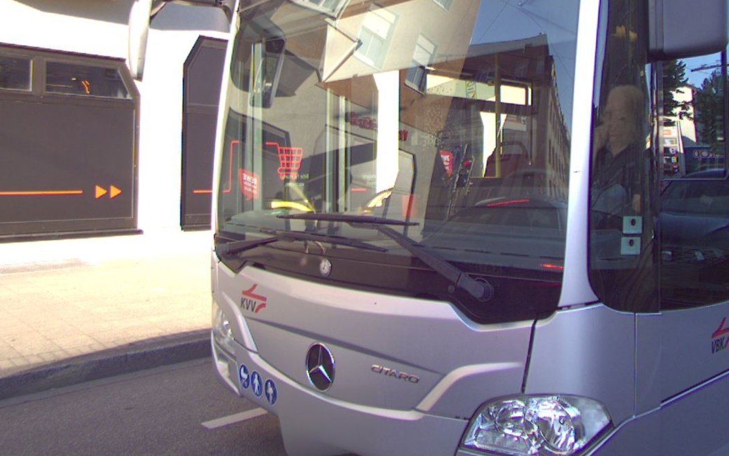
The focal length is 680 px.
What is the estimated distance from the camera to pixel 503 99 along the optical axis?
454 cm

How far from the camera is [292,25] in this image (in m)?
3.77

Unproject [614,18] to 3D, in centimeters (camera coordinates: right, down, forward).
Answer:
(82, -66, 226)

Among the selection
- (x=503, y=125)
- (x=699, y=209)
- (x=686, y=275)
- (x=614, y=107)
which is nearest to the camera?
(x=614, y=107)

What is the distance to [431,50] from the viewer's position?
2975 millimetres

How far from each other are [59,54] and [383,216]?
7599mm

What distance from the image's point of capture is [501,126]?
4.49 m

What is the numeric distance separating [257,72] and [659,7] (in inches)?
97.1

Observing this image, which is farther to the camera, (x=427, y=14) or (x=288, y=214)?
(x=288, y=214)

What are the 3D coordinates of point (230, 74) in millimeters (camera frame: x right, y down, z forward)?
(-782, -857, 3886)

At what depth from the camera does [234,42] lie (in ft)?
12.8

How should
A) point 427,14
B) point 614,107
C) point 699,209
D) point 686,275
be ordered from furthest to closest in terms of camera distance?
point 686,275 → point 699,209 → point 427,14 → point 614,107

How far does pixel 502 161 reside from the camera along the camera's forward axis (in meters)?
5.64

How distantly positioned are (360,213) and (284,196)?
1409 mm

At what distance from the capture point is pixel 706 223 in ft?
11.0

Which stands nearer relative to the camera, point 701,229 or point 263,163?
point 701,229

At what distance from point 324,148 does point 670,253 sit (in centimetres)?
423

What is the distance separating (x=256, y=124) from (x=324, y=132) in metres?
0.71

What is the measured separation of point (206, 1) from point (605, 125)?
259 centimetres

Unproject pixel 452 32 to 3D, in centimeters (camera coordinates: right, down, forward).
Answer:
(38, -81, 293)

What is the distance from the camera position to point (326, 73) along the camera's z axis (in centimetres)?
347

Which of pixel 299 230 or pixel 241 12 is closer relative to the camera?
pixel 299 230

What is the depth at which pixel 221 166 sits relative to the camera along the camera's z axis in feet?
12.7
